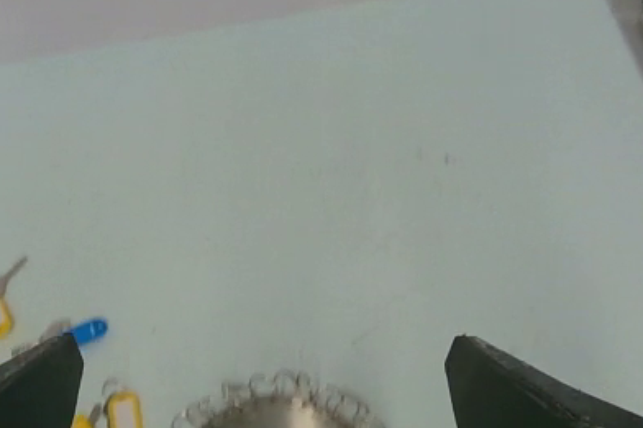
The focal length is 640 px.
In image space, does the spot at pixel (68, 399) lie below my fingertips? Yep.
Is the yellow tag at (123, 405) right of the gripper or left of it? Left.
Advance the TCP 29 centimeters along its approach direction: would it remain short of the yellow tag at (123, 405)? Nope.
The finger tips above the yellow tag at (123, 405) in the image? Yep.
